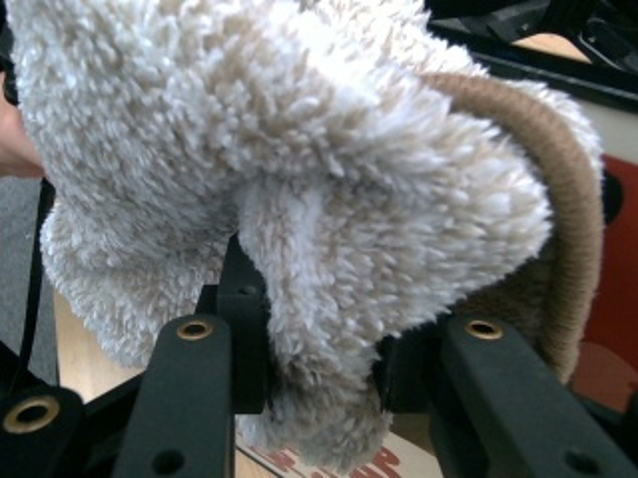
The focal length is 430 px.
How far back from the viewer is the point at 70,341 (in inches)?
14.24

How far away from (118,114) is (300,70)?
32 mm

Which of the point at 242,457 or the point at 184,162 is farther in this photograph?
the point at 242,457

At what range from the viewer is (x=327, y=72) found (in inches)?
2.43

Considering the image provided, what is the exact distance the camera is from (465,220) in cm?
6.4

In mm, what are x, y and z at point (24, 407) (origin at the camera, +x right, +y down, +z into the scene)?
(-39, 23, 54)

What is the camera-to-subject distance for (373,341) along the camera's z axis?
7.6cm

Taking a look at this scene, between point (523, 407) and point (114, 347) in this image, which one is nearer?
point (523, 407)

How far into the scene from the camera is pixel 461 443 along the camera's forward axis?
0.068m

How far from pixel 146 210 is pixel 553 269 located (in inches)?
2.97

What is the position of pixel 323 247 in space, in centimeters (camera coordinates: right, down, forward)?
(0.1, 0.1, 7.2)

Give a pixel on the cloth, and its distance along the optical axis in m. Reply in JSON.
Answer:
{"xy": [306, 158], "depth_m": 0.066}

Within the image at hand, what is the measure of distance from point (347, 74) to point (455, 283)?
3.5 cm

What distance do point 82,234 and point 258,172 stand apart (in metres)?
0.049

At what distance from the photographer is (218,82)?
0.063m

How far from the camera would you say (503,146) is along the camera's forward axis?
0.066 meters

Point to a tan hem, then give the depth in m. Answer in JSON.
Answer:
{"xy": [553, 180], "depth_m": 0.068}

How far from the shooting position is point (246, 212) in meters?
0.081

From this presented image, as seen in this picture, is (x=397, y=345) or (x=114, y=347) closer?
(x=397, y=345)
